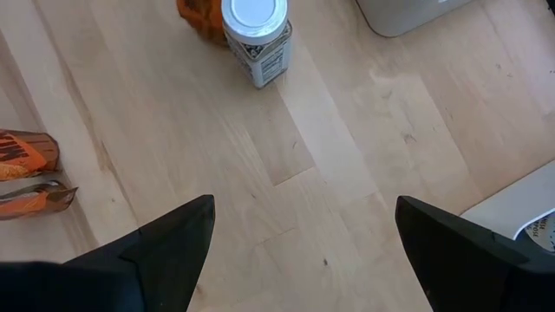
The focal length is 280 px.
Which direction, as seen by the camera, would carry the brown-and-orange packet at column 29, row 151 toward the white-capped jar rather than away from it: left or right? right
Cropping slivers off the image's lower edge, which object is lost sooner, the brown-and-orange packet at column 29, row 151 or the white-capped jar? the brown-and-orange packet
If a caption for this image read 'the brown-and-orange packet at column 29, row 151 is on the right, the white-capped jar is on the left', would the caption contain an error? yes
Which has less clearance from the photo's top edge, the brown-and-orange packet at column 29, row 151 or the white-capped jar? the white-capped jar
